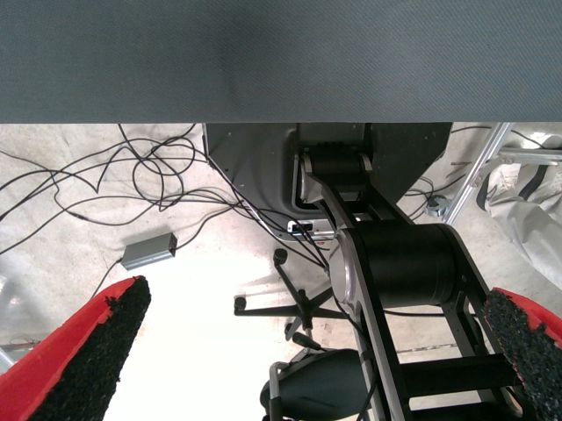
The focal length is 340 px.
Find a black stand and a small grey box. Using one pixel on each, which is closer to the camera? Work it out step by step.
Black stand: at (305, 309), depth ≈ 158.1 cm
Small grey box: at (156, 249), depth ≈ 131.9 cm
Compare the depths: 131.9 < 158.1
Answer: small grey box
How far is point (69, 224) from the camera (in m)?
1.27
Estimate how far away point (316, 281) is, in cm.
164.3
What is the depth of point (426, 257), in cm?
47.0
